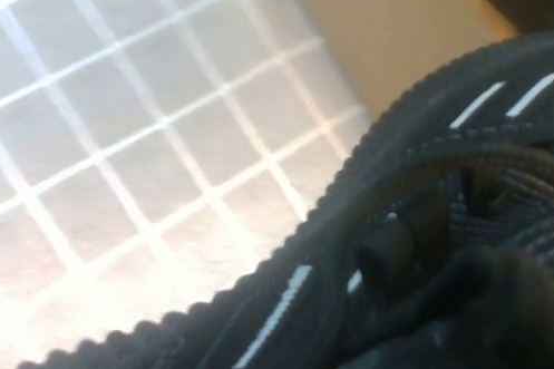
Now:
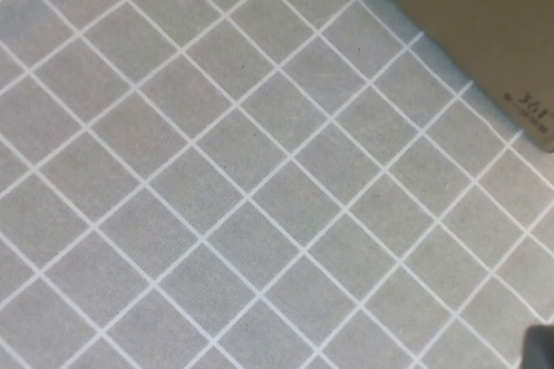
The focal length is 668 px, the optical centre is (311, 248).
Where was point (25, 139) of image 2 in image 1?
out of view
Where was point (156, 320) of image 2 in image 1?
out of view
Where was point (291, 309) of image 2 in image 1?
out of view
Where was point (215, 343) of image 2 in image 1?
out of view
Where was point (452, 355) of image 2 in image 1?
out of view
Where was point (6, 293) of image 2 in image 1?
out of view
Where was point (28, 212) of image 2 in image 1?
out of view
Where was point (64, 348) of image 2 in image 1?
out of view
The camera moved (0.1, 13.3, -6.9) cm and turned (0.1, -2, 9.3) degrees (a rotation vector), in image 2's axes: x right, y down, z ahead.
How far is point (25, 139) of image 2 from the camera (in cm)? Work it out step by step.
Same point in image 1: out of view, so can't triangulate
Depth ≈ 39.4 cm
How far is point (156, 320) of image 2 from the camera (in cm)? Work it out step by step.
Same point in image 1: out of view, so can't triangulate
Depth ≈ 38.3 cm
